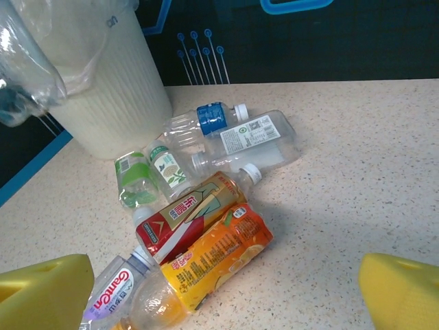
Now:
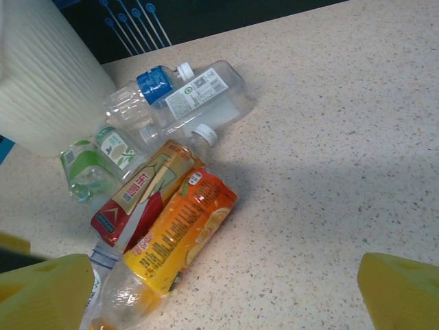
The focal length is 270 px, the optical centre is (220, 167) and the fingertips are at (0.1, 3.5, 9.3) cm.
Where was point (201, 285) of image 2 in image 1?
[222, 311]
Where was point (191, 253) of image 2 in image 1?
[221, 279]
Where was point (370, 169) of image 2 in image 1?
[401, 241]
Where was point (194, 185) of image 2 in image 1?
[238, 219]
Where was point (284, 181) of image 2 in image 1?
[316, 232]
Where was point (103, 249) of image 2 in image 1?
[140, 255]
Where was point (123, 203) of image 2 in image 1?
[169, 218]
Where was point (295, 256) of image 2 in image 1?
[317, 306]
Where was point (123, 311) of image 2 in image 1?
[152, 317]
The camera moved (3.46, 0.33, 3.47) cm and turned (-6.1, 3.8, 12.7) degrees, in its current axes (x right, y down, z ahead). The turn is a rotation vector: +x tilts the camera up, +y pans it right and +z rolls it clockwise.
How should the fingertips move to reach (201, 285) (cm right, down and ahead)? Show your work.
In image 1: (222, 311)
Lens distortion: small
Without the rotation = (222, 311) rotated by (6.1, -3.8, -12.7) degrees = (232, 274)
Shift in x = 232 - 201 = 31 px
Pixels from centre = 232 - 220 = 12 px
Depth = (focal length * move right - pixels from centre * move ahead) / shift = (270 * 3.46 - 12 * 3.47) / 31 = (934.2 - 41.64) / 31 = 892.56 / 31 = 28.8 cm
Right of the camera = (x - centre x) * depth / focal length = (201 - 220) * 28.8 / 270 = -2.0 cm
Down from the camera = (y - centre y) * depth / focal length = (285 - 167) * 28.8 / 270 = 12.6 cm
From the fingertips = (right, down, depth) - fingertips = (-2.0, 12.6, 28.8) - (0.1, 3.5, 9.3) = (-2.1, 9.1, 19.5) cm
Between the fingers? no
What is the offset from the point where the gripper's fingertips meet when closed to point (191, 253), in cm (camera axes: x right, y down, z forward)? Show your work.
In image 1: (221, 279)
Lens distortion: small
Without the rotation = (221, 279) rotated by (6.1, -3.8, -12.7) degrees = (224, 246)
Shift in x = 224 - 191 = 33 px
Pixels from centre = 224 - 220 = 4 px
Depth = (focal length * move right - pixels from centre * move ahead) / shift = (270 * 3.46 - 4 * 3.47) / 33 = (934.2 - 13.88) / 33 = 920.32 / 33 = 27.9 cm
Right of the camera = (x - centre x) * depth / focal length = (191 - 220) * 27.9 / 270 = -3.0 cm
Down from the camera = (y - centre y) * depth / focal length = (253 - 167) * 27.9 / 270 = 8.9 cm
From the fingertips = (right, down, depth) - fingertips = (-3.0, 8.9, 27.9) - (0.1, 3.5, 9.3) = (-3.1, 5.4, 18.6) cm
Between the fingers? no
